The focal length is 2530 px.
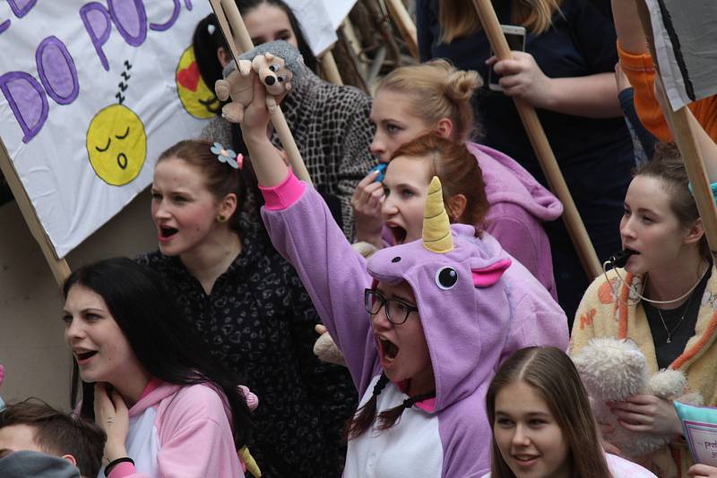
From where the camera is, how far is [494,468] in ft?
17.1

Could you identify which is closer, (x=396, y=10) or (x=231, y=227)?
(x=231, y=227)

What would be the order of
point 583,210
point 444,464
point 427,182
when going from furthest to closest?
point 583,210, point 427,182, point 444,464

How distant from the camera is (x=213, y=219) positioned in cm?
790

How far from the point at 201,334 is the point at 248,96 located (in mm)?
1699

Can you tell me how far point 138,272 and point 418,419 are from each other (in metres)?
1.37

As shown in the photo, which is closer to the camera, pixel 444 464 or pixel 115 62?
pixel 444 464

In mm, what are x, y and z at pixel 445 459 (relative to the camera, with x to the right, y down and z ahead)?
(197, 498, 5703)

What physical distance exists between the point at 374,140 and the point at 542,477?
300 centimetres

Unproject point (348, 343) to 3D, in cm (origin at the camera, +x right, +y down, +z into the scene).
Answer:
(-3, 26, 636)

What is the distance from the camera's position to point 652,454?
5922 mm

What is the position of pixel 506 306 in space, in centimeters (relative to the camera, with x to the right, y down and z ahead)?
(36, 16, 606)

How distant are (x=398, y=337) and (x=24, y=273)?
11.0 feet

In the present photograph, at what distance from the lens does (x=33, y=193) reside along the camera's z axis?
26.0 ft

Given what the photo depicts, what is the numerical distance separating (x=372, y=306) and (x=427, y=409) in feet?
0.96

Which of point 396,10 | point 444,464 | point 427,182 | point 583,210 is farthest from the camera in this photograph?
point 396,10

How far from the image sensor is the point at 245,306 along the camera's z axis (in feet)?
25.3

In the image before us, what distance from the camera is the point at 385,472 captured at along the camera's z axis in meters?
5.74

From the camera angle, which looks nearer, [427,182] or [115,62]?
[427,182]

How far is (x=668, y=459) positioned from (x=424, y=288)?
0.71 m

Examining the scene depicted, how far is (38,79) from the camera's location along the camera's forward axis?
8.07 m

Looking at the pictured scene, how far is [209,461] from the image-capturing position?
6.32m

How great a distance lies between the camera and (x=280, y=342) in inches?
305
